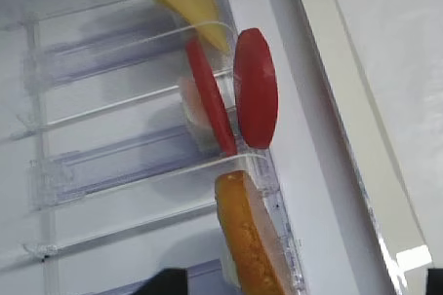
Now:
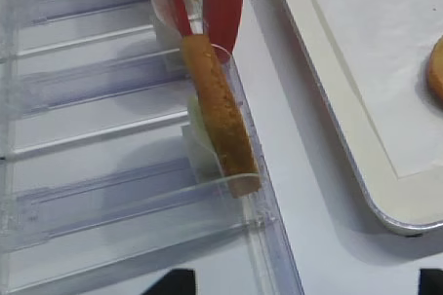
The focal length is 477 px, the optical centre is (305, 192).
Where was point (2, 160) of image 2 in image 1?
[46, 257]
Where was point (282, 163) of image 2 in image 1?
[321, 264]
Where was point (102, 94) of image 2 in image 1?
[137, 176]
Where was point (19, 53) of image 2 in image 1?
[47, 123]
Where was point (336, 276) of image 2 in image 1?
out of view
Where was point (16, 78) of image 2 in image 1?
[48, 158]
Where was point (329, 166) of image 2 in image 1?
[370, 270]
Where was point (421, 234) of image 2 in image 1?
out of view
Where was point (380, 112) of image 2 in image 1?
[424, 203]
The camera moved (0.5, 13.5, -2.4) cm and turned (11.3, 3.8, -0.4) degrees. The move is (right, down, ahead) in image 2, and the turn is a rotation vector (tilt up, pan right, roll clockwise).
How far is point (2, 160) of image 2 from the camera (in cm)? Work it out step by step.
Match in image 1: (46, 257)
Lens distortion: small
With the camera's turn undone = (46, 257) rotated by (-11.3, -3.8, 0.4) degrees = (-12, 360)
Shift in y = 360 - 160 = 200 px
Pixels from centre = 360 - 192 = 168 px
Depth = (focal length * move down - pixels from centre * move ahead) / shift = (477 * 13.5 - 168 * (-2.4)) / 200 = (6439.5 - (-403.2)) / 200 = 6842.7 / 200 = 34.2 cm
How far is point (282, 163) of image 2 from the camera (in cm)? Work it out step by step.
Match in image 1: (321, 264)
Lens distortion: small
With the camera's turn undone = (321, 264) rotated by (-11.3, -3.8, 0.4) degrees = (288, 365)
Shift in y = 365 - 163 = 202 px
Pixels from centre = 365 - 192 = 173 px
Depth = (focal length * move down - pixels from centre * move ahead) / shift = (477 * 13.5 - 173 * (-2.4)) / 202 = (6439.5 - (-415.2)) / 202 = 6854.7 / 202 = 33.9 cm
